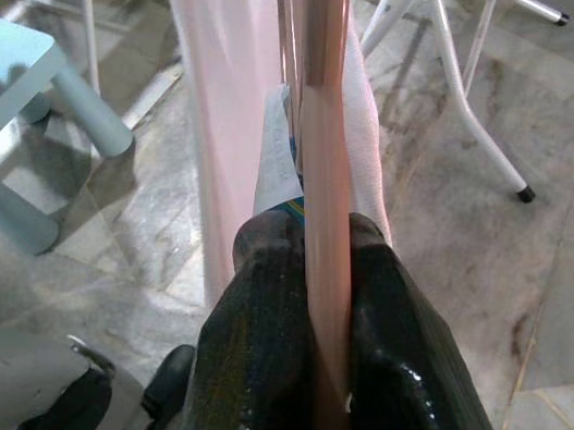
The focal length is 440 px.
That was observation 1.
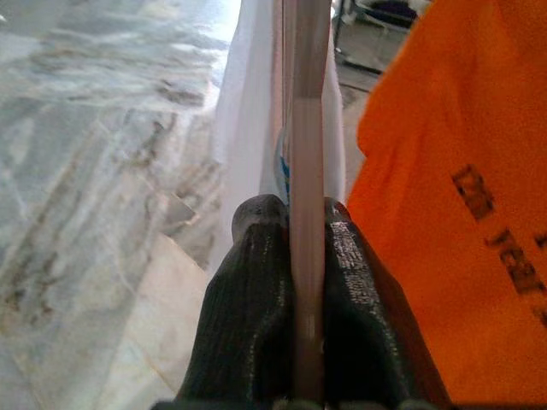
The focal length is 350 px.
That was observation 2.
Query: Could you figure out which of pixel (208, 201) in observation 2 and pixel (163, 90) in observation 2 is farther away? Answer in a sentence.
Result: In terms of distance to the camera, between pixel (208, 201) in observation 2 and pixel (163, 90) in observation 2 the larger belongs to pixel (163, 90) in observation 2.
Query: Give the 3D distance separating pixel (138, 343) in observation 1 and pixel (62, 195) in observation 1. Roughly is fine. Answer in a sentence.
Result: The Euclidean distance from pixel (138, 343) in observation 1 to pixel (62, 195) in observation 1 measures 38 centimetres.
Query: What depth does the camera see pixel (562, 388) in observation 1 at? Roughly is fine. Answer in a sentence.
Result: Looking through the camera, pixel (562, 388) in observation 1 is about 72 centimetres away.
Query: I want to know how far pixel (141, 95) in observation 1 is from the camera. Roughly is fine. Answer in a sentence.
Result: Measured from the camera, pixel (141, 95) in observation 1 is 108 centimetres away.
